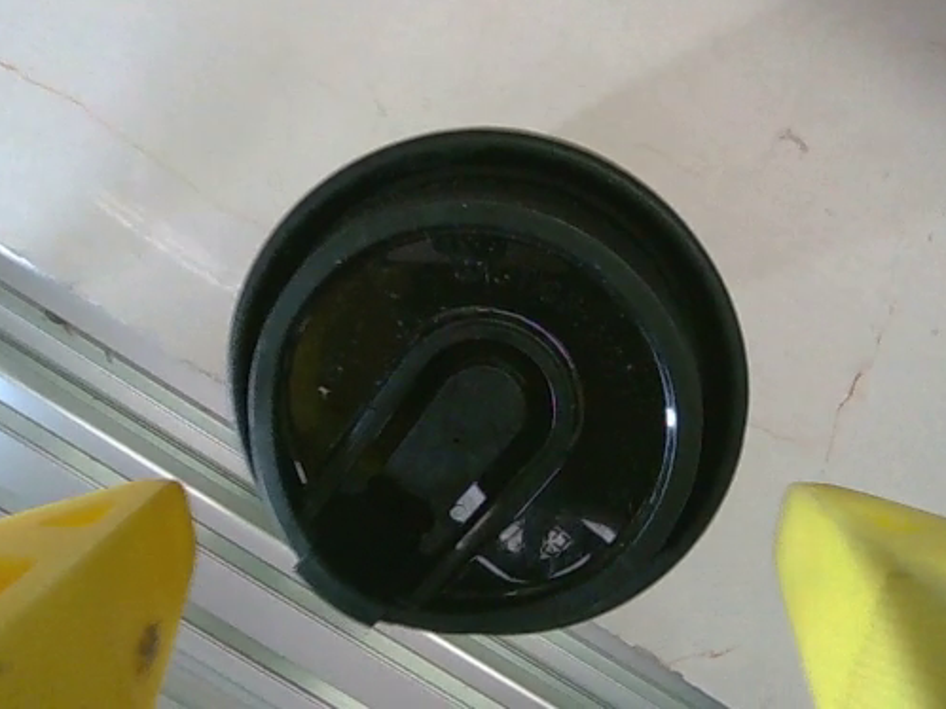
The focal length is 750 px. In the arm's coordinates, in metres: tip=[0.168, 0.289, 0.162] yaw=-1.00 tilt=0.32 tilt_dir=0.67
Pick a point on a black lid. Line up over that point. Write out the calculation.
Black lid: at (490, 353)
Where the gripper would land: (491, 438)
Offset right in the image ≈ 0.001 m
Offset up in the image ≈ 0.014 m
Image right, in the arm's axes = (cos(yaw), sin(yaw)) = (cos(-1.00), sin(-1.00)) = (0.540, -0.841)
Image up, in the arm's axes = (-sin(yaw), cos(yaw)) = (0.841, 0.540)
Move = offset right · image right + offset up · image up = 0.001 · (0.540, -0.841) + 0.014 · (0.841, 0.540) = (0.012, 0.007) m
New position = tip + move = (0.168, 0.289) + (0.012, 0.007) = (0.180, 0.296) m
Length of the move = √(0.012² + 0.007²) = 0.014 m
Lined up already (within 0.02 m)? 0.014 < 0.02, so yes
